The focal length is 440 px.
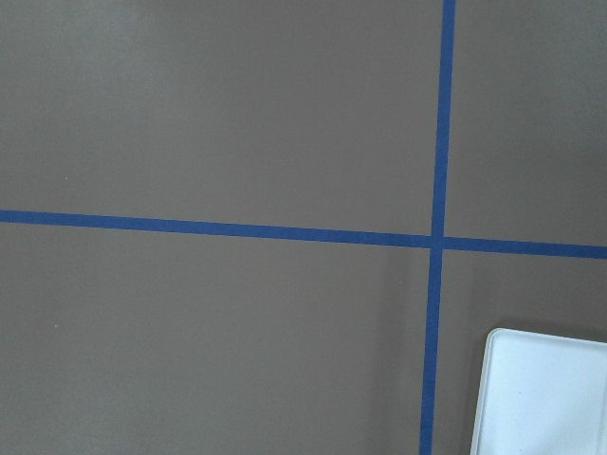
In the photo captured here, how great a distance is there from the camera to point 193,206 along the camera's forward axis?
1.193 feet

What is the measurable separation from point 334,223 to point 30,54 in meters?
0.294

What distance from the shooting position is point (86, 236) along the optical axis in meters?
0.366

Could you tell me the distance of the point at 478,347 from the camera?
0.352 metres

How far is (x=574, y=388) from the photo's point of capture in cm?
34.4

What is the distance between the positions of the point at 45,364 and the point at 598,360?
0.446 meters

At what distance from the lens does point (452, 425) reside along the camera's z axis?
35.1cm

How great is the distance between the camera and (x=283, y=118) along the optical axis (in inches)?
14.29

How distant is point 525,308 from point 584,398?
82mm

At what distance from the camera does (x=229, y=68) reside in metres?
0.365

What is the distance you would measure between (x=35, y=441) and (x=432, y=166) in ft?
1.305

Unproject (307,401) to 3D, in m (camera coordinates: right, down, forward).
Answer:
(0.003, 0.138, 0.356)

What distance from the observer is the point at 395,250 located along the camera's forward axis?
1.171 ft

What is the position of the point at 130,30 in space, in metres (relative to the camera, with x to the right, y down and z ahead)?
(-0.146, -0.167, 0.369)

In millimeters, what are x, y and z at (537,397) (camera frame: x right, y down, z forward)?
(183, 132, 346)

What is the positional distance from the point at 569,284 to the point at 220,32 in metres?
0.350

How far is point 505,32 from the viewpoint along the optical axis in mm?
358

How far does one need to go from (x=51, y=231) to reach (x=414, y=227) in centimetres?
30.0
